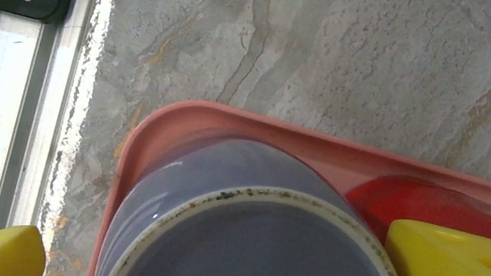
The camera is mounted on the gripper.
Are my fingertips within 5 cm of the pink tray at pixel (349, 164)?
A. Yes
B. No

B.

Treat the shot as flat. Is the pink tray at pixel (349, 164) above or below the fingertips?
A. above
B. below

A.

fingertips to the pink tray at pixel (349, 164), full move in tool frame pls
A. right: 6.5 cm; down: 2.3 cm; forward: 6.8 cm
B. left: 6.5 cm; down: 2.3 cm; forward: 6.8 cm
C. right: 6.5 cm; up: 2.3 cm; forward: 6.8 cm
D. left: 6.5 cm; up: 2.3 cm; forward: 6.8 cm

A.

